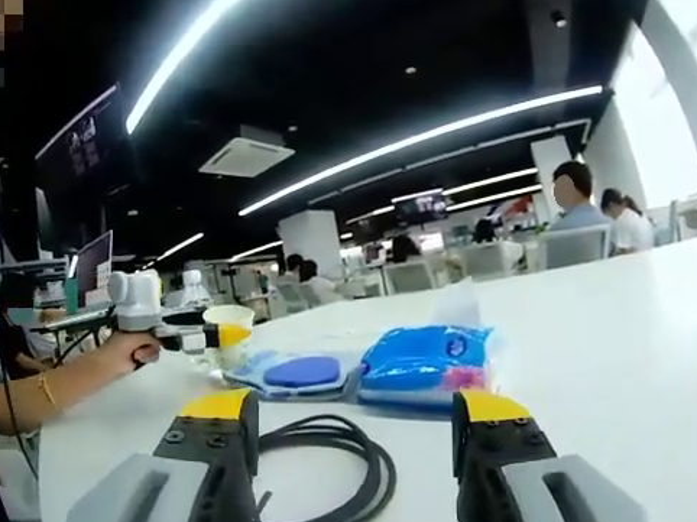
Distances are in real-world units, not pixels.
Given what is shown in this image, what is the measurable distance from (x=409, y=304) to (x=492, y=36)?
10.765 ft

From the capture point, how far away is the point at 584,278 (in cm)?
58.0

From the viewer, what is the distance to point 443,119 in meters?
4.193

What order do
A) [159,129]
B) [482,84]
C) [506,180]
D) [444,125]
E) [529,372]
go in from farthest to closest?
[506,180], [444,125], [482,84], [159,129], [529,372]

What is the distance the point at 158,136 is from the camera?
3.122 m

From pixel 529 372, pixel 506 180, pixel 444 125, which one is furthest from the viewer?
pixel 506 180

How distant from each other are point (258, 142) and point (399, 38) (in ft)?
7.234

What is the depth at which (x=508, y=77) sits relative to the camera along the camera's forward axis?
3.134 metres

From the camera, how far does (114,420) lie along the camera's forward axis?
262mm

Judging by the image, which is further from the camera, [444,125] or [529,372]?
[444,125]

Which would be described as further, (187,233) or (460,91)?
(187,233)

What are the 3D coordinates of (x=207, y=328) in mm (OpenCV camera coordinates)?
(-186, 90, 369)

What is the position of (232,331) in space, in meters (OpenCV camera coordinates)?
(-0.158, 0.096, 0.388)

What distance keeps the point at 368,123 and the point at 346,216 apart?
208.7 cm

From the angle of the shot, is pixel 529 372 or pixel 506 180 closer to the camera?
pixel 529 372

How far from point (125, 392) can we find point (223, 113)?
359.4cm

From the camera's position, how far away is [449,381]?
0.711 feet

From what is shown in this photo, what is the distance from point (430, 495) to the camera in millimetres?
131

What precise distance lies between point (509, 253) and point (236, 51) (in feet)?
11.394

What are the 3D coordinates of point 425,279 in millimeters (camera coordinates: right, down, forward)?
(743, 181, 2883)

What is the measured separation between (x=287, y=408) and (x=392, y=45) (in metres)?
3.349

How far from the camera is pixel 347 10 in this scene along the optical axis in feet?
6.669

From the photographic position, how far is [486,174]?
17.348ft
